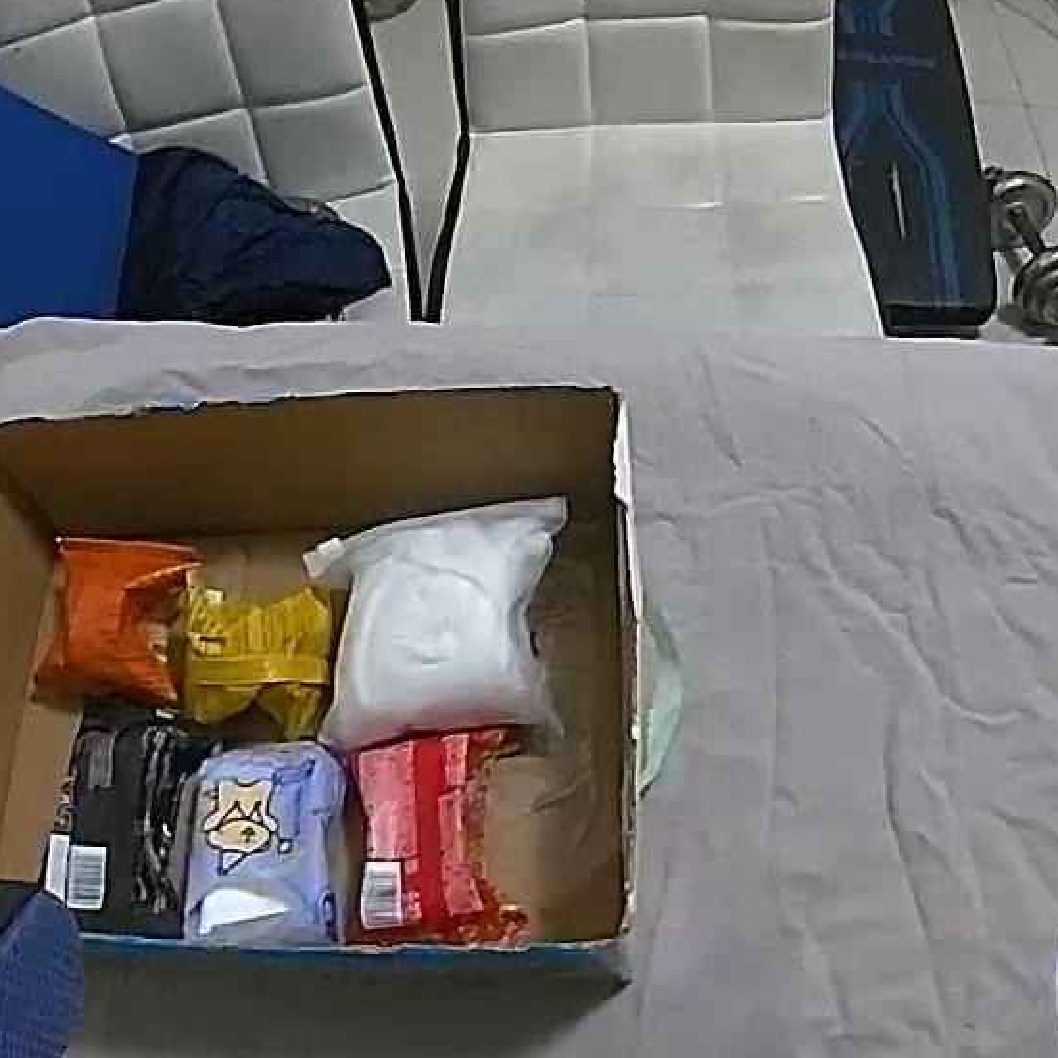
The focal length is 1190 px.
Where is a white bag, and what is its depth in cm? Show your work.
Position in the image: (438, 625)
Edges: (433, 515), (456, 729)
Apparent size = √((456 - 433)² + (729 - 515)²) = 215 px
True size ≈ 10.3 cm
Depth = focal length · true size / apparent size = 1190 · 10.3 / 215 = 57.0 cm
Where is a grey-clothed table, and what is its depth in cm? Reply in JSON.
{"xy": [962, 788], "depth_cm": 53.8}
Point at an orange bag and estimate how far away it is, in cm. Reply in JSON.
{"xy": [118, 615], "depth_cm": 55.5}
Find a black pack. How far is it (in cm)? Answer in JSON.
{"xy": [127, 807], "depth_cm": 53.2}
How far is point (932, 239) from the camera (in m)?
1.52
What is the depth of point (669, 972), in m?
0.50
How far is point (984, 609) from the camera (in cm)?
58.2
